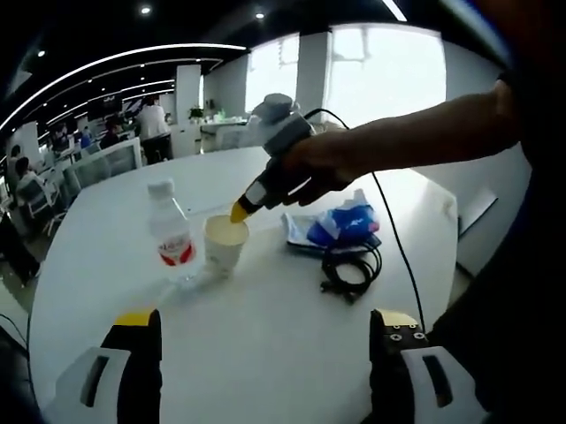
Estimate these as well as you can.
Q1. Depth estimate for the spot at x=181, y=158, please. Use centimeters. Roughly is fine. Write numbers in words.
A1. eighty-seven centimetres

Q2. For this image, is the camera closer to the spot at x=122, y=301 or not, when compared with the spot at x=423, y=257?
A2. yes

Q3. Please verify whether the lens is less than 99 centimetres from the spot at x=436, y=220.
A3. yes

Q4. Hey, which is nearer the camera, the spot at x=266, y=71 or the spot at x=392, y=262?
A4. the spot at x=392, y=262

Q5. Report the depth value at the spot at x=217, y=325. Use centimeters. Roughly is fine. Write numbers in words.
A5. twenty-four centimetres

Q6. How far off is the spot at x=217, y=325 from the spot at x=122, y=301? Use centimeters. Roughly is fine. Write numbers in words.
A6. twenty centimetres

Q7. Length of the straight line joining the spot at x=392, y=262 and the spot at x=423, y=257? Use centimeters. Roughly is fine. Write numbers in words.
A7. eleven centimetres

